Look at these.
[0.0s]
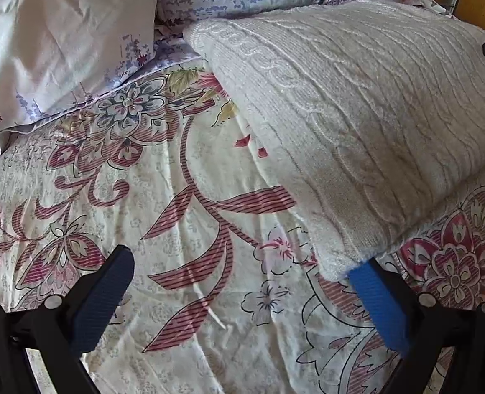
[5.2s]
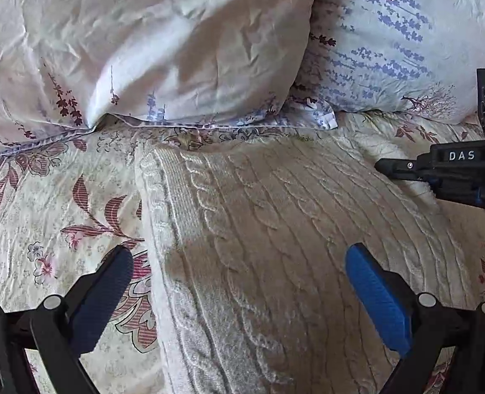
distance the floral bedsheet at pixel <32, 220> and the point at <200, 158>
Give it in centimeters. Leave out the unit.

17.2

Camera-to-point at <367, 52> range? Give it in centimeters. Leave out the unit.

22.1

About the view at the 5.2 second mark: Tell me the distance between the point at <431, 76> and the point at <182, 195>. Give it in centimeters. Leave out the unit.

31.6

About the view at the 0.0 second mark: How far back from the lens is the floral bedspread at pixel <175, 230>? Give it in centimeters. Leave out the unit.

14.1

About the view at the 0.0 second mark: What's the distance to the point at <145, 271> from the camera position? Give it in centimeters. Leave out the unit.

12.9

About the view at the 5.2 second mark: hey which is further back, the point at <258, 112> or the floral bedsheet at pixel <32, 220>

point at <258, 112>

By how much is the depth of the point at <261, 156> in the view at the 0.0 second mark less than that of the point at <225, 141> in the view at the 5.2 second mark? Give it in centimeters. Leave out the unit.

8.7

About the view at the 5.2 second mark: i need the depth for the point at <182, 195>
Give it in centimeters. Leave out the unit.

15.1

